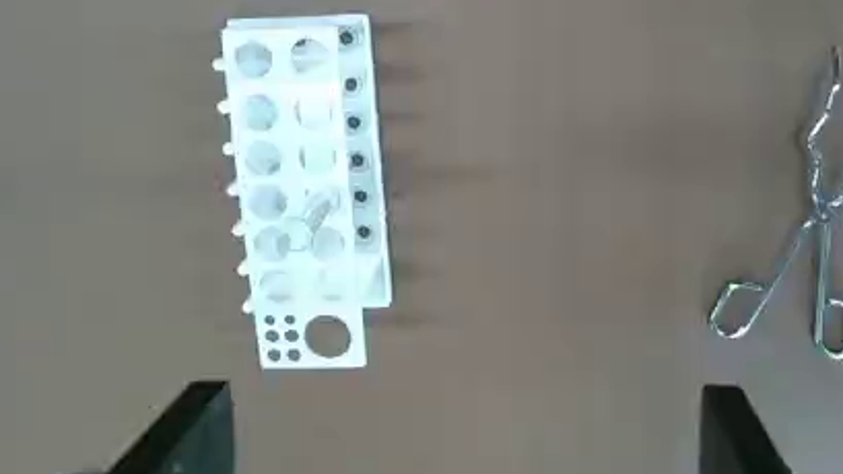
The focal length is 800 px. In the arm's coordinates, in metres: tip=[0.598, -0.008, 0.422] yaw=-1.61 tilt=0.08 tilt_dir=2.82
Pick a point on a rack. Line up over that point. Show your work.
Rack: at (308, 188)
Where the gripper would land: (526, 86)
Gap right in the picture ≈ -0.133 m
Gap up in the picture ≈ -0.050 m
Picture right, in the arm's axes = (cos(yaw), sin(yaw)) = (cos(-1.61), sin(-1.61)) = (-0.039, -0.999)
Picture up, in the arm's axes = (-sin(yaw), cos(yaw)) = (0.999, -0.039)
Move = gap right × picture right + gap up × picture up = -0.133 × (-0.039, -0.999) + (-0.050) × (0.999, -0.039) = (-0.045, 0.135) m
New position = tip + move = (0.598, -0.008) + (-0.045, 0.135) = (0.553, 0.127) m
Distance to move = √((-0.045)² + 0.135²) = 0.142 m
Already lined up (within 0.02 m)? 0.142 ≥ 0.02, so no
